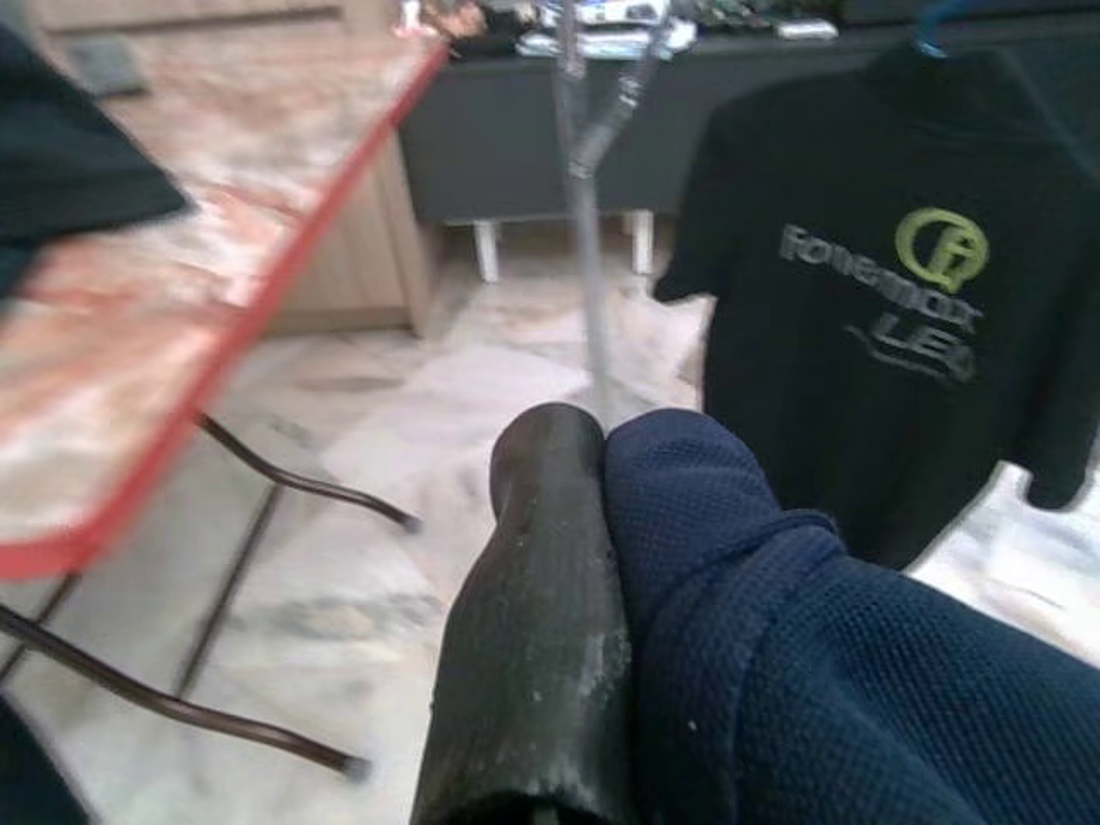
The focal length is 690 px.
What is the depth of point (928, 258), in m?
0.57
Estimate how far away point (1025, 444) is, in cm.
57.8
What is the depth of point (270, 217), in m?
0.42
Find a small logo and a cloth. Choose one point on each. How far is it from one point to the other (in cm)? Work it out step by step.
Small logo: pixel (959, 253), depth ~ 54.7 cm
Cloth: pixel (891, 219), depth ~ 57.7 cm
Offset across the image ~ 5.4 cm
Depth offset = 57.7 - 54.7 = 3.0 cm
Straight-line distance = sqrt(offset across the image**2 + depth offset**2) = sqrt(5.4**2 + 3.0**2) = 6.2 cm
